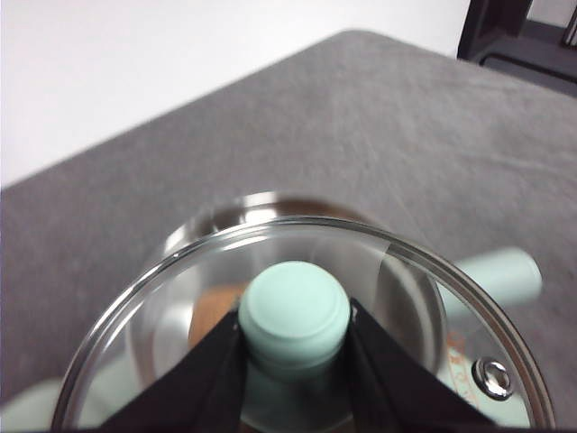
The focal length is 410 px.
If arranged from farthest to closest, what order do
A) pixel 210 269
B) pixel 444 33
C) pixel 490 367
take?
pixel 444 33, pixel 210 269, pixel 490 367

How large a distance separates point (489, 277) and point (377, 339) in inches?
7.33

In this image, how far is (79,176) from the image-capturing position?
1.617 feet

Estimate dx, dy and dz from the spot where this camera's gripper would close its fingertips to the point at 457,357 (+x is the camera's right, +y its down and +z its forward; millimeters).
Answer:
(57, 21, 24)

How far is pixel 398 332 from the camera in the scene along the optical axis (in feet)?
0.52

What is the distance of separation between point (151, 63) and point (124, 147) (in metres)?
0.12

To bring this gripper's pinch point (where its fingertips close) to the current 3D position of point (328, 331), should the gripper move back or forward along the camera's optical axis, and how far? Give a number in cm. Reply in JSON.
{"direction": "back", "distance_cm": 2.0}

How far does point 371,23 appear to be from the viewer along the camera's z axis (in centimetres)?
89.1

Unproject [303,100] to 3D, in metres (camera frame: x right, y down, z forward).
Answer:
(0.012, -0.179, 0.630)

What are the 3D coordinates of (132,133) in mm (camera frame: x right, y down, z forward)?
(-220, -113, 557)

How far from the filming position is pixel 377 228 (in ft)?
0.60

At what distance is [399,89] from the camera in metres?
0.66

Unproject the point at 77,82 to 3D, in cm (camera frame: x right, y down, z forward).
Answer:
(-25.9, -15.9, 48.8)

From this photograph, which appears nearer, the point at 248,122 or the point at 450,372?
the point at 450,372

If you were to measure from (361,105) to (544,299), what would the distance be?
1.205 feet

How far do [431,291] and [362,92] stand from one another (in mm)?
541

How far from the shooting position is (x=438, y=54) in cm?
75.0

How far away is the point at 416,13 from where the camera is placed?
1022 mm

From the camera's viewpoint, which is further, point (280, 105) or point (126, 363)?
point (280, 105)

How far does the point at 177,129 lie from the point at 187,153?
60mm

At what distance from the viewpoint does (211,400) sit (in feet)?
0.26

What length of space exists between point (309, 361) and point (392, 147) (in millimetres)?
481

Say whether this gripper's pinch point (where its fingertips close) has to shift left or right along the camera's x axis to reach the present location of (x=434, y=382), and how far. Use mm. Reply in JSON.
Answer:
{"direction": "right", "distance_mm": 25}

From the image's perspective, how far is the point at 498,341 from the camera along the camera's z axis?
0.14m

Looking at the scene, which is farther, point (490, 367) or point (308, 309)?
point (490, 367)

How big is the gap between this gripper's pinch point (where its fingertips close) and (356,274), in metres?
0.06

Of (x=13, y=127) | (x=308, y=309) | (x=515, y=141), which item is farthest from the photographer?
(x=515, y=141)
